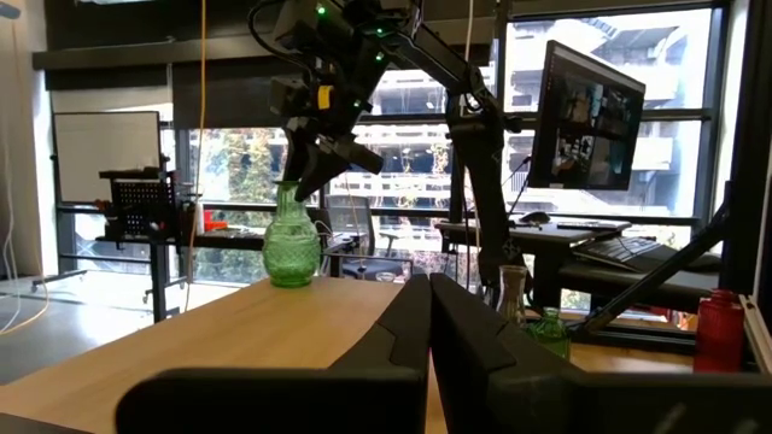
the green vase seen at (293, 247) sideways distance from gripper:
Left 5.1 in
remaining TCP advance to the green vase seen at (293, 247):
13.7 in
